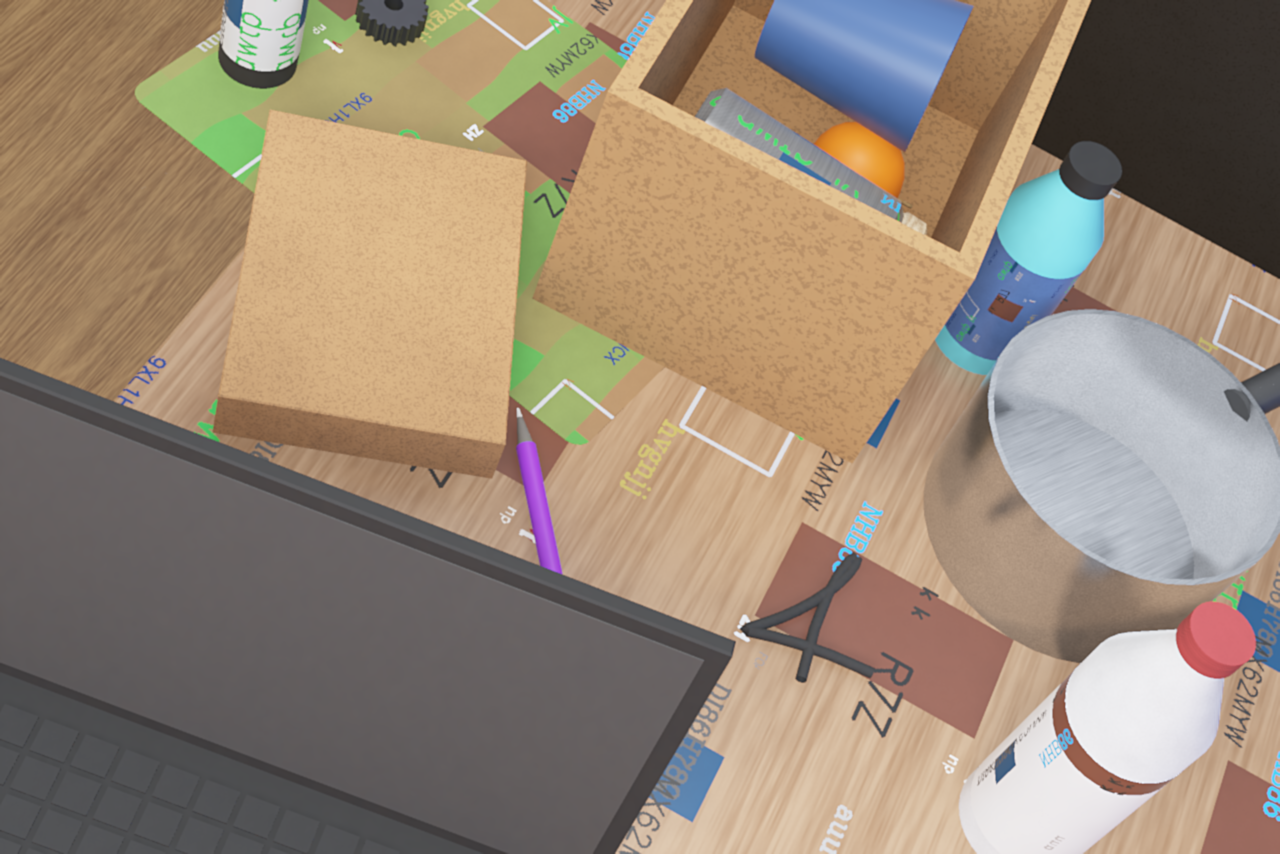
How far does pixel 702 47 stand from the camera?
1189 millimetres

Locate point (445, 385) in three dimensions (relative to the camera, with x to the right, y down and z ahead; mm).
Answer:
(-99, -21, 993)

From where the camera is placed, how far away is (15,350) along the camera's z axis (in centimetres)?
205.8

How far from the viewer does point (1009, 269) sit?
42.20 inches

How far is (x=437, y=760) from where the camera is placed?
0.84 m

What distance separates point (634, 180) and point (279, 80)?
253 mm

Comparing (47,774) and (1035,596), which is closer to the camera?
(47,774)

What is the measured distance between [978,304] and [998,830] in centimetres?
30.9

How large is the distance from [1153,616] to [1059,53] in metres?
0.31

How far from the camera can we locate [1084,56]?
1.53 metres

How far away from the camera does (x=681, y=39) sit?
1042 millimetres

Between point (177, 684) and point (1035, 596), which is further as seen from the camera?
point (1035, 596)

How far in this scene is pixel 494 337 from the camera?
1.02 m

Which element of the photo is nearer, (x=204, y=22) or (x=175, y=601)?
(x=175, y=601)

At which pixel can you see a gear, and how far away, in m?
[392,20], 1.151 m

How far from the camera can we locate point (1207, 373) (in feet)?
3.51

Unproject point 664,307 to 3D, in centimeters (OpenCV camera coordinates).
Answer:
(1.3, -6.4, 104.6)

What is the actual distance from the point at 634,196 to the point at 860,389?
159mm
